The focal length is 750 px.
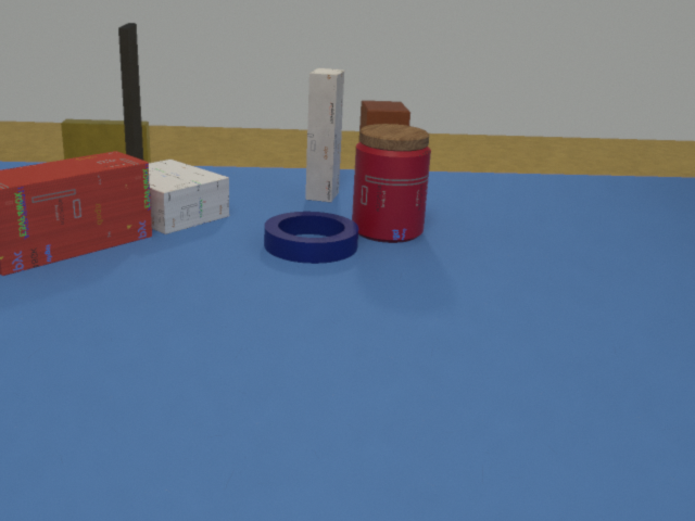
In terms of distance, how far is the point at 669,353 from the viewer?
25.82 inches

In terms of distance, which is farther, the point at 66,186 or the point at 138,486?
the point at 66,186

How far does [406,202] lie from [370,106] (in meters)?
1.767

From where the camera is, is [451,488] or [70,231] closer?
[451,488]

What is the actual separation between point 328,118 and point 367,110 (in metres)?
1.582

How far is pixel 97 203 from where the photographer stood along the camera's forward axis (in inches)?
31.15

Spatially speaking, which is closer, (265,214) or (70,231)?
(70,231)

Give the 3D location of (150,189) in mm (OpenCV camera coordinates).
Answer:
(-227, -82, 862)

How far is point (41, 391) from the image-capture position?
551 mm

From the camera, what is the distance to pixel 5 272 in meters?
0.737

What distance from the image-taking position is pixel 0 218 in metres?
0.717

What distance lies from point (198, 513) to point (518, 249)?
553mm

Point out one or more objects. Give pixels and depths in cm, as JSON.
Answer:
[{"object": "box", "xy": [324, 134], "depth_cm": 98.0}, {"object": "jar", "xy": [391, 182], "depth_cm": 84.5}]

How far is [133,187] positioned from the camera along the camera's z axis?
2.686 ft

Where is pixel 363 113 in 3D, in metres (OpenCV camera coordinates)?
(0.055, -0.515, 2.619)

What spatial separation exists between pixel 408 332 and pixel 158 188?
36.5cm

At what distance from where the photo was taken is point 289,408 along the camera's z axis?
0.546 metres

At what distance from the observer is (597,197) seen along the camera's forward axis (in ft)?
3.620
